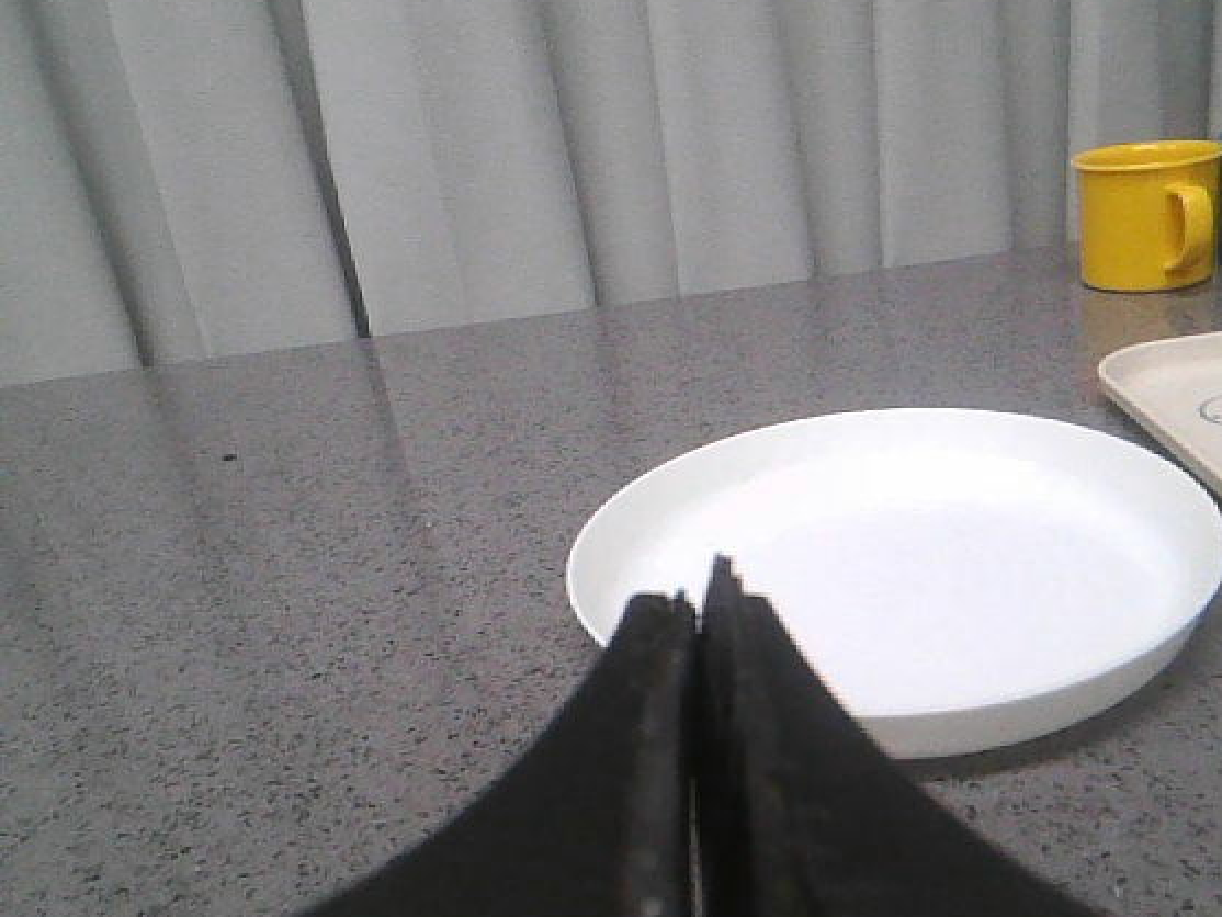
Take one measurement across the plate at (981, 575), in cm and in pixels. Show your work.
Actual size ≈ 17.3 cm
Edge pixels: (567, 582), (1218, 582)
Apparent size = 1218 − 567 = 651 px
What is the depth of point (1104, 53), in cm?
67.0
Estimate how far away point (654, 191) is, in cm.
70.1
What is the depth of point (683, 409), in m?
0.509
